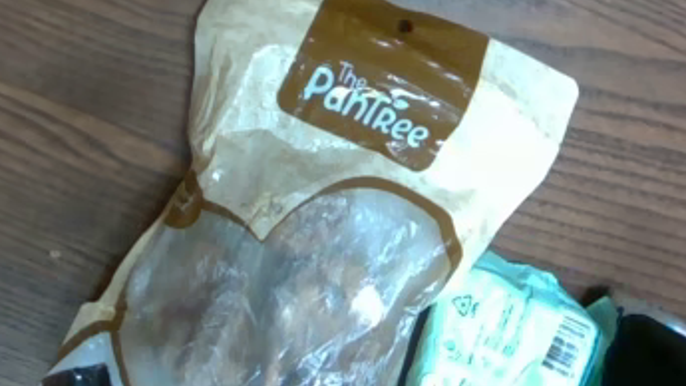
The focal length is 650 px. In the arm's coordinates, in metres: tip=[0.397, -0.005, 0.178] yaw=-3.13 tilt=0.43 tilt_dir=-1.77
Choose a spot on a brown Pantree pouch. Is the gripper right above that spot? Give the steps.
Brown Pantree pouch: pixel (380, 124)
Going straight down, the gripper lands at: (242, 192)
Error right in the image ≈ 0.054 m
Error up in the image ≈ 0.025 m
Image right, in the arm's axes = (cos(yaw), sin(yaw)) = (cos(-3.13), sin(-3.13)) = (-1.000, -0.012)
Image up, in the arm's axes = (-sin(yaw), cos(yaw)) = (0.012, -1.000)
Move = error right × image right + error up × image up = 0.054 × (-1.000, -0.012) + 0.025 × (0.012, -1.000) = (-0.054, -0.026) m
Target = tip + move = (0.397, -0.005) + (-0.054, -0.026) = (0.343, -0.031) m
Length of the move = √((-0.054)² + (-0.026)²) = 0.060 m
Lined up (within 0.02 m)? 0.060 ≥ 0.02, so no
